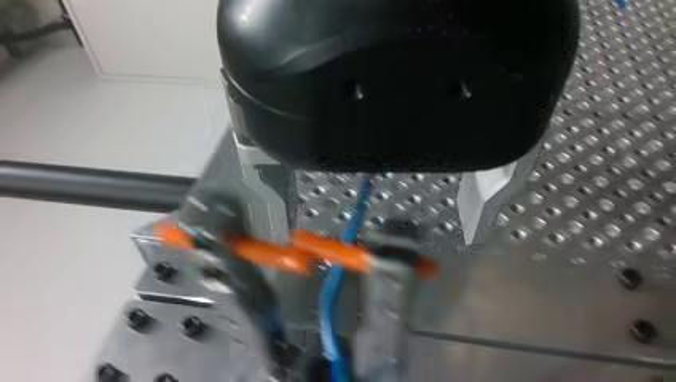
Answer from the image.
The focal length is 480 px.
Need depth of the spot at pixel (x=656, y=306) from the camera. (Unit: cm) around 24.0 centimetres
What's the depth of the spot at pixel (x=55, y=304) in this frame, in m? around 1.079 metres
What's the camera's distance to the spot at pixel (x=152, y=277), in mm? around 267 millimetres
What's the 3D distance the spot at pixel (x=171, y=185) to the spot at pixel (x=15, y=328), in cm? around 94.3 centimetres
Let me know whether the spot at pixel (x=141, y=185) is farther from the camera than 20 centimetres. yes
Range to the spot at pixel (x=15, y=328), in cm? around 104.4 centimetres
